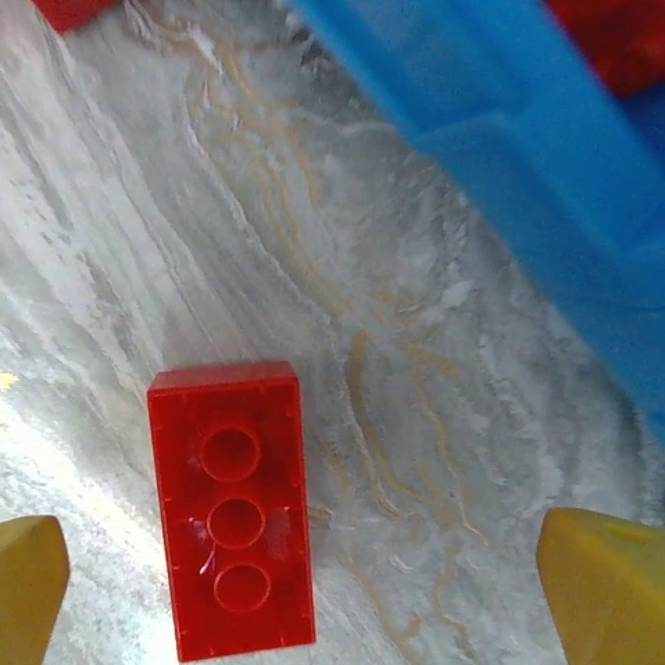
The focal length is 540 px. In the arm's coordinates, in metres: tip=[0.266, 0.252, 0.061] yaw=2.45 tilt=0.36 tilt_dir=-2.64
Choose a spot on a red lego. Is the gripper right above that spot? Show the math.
Red lego: pixel (226, 422)
Going straight down, the gripper lands at: (285, 478)
Error right in the picture ≈ -0.014 m
Error up in the picture ≈ 0.015 m
Picture right, in the arm's axes = (cos(yaw), sin(yaw)) = (cos(2.45), sin(2.45)) = (-0.770, 0.638)
Picture up, in the arm's axes = (-sin(yaw), cos(yaw)) = (-0.638, -0.770)
Move = error right × picture right + error up × picture up = -0.014 × (-0.770, 0.638) + 0.015 × (-0.638, -0.770) = (0.001, -0.020) m
New position = tip + move = (0.266, 0.252) + (0.001, -0.020) = (0.267, 0.232) m
Distance to move = √(0.001² + (-0.020)²) = 0.02002 m
Lined up (within 0.02 m)? 0.02002 ≥ 0.02, so no
